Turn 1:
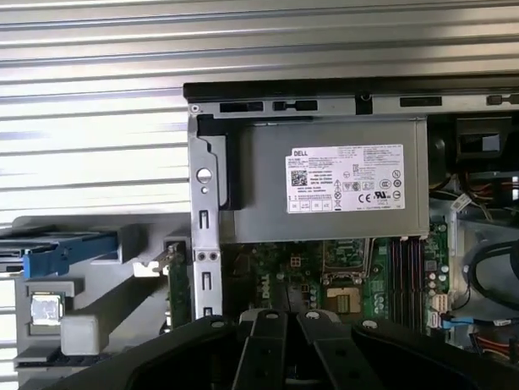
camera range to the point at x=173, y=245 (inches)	13
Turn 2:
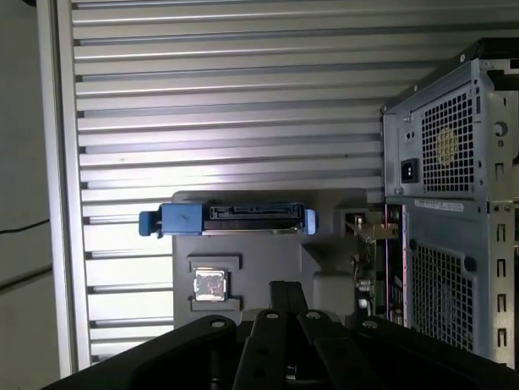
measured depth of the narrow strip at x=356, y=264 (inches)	13
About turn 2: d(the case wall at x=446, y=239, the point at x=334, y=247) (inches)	5
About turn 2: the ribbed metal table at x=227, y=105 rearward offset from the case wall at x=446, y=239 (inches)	5
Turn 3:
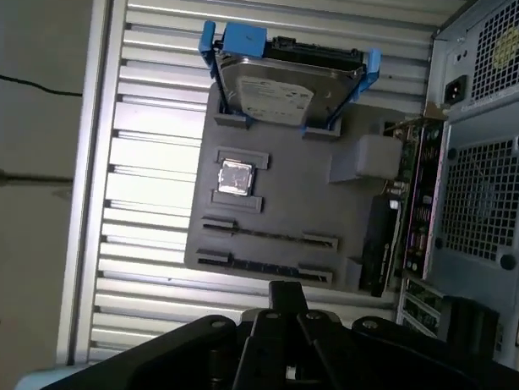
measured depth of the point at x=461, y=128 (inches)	12
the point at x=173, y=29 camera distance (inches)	15
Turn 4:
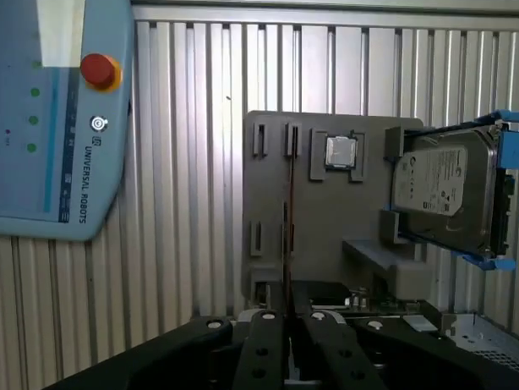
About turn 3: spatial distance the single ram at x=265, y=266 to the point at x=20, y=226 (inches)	46
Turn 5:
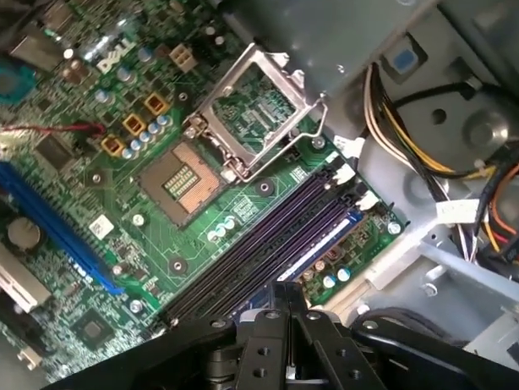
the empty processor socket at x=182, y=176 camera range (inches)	8
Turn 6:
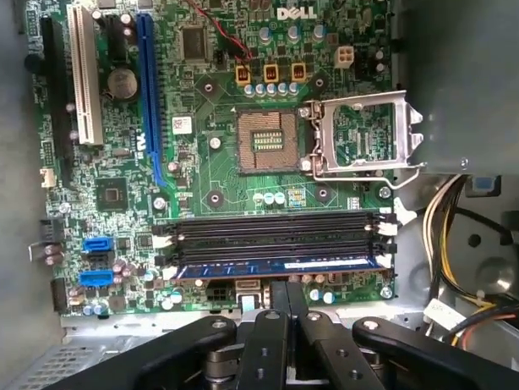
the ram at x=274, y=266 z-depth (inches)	9
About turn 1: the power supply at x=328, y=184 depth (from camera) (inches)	9
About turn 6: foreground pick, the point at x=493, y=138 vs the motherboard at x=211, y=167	point at x=493, y=138
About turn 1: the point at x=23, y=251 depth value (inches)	9
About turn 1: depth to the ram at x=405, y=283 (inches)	14
